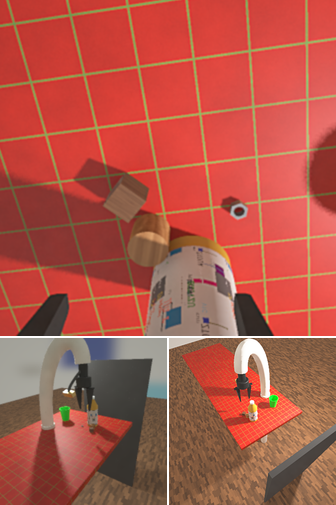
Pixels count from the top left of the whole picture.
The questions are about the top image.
How big is the sideways gap from the hand to the nut, and which way?
1. 6.3 centimeters to the right
2. 6.3 centimeters to the left
1

whats the distance gripper tips -> the cylinder
1. 5.5 centimeters
2. 25.5 centimeters
3. 11.9 centimeters
3

The block - right of the hand or not?
1. Yes
2. No
2

Looking down the gripper's axis, how far ahead of the tips is the block?
1. 5.6 centimeters
2. 11.4 centimeters
2

Estimate how much forward motion is left before the fingertips draw level with the nut.
1. 20.2 centimeters
2. 30.9 centimeters
3. 13.2 centimeters
4. 8.6 centimeters
3

